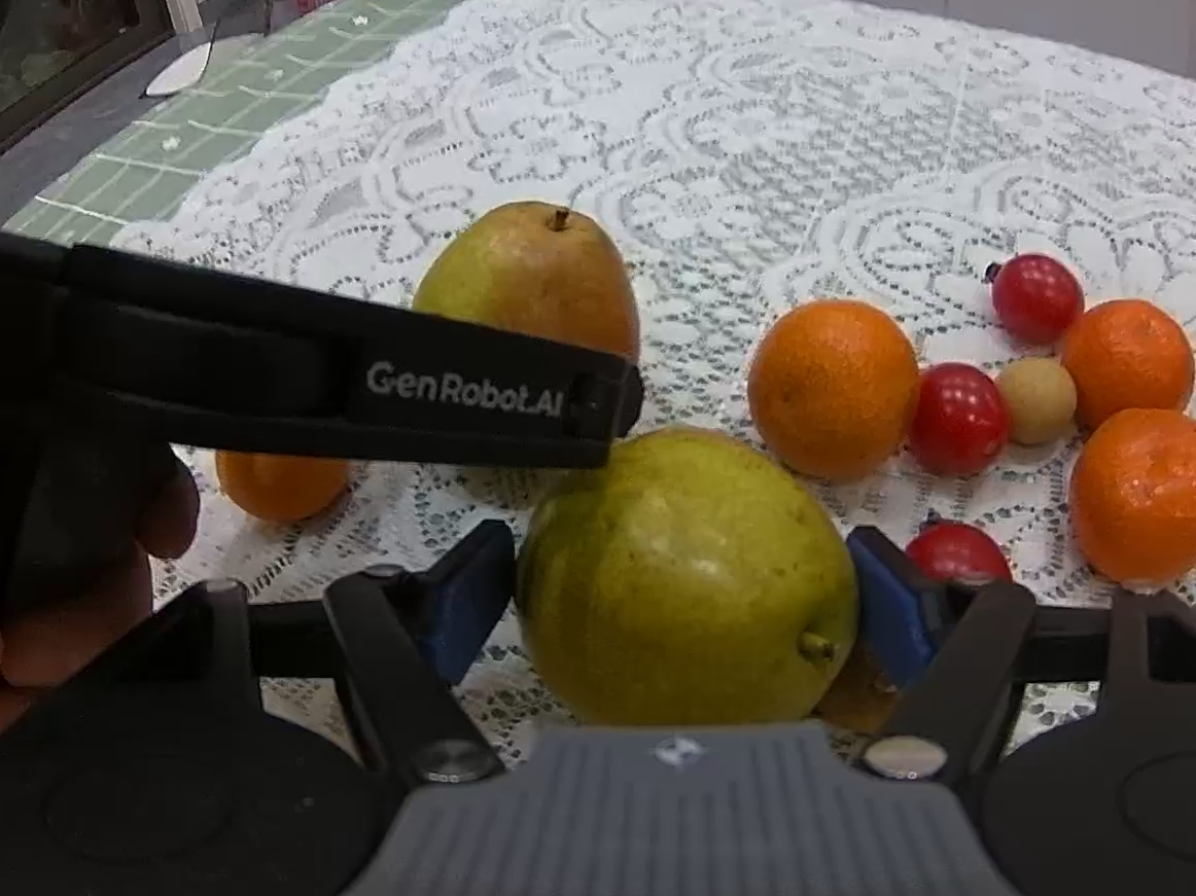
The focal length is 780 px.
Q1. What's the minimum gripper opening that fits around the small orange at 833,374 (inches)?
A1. 1.7 inches

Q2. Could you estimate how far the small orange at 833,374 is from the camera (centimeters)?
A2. 18.9 centimeters

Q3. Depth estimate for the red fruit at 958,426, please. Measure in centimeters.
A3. 19.7 centimeters

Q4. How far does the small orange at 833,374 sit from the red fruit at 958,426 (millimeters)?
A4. 40 millimeters

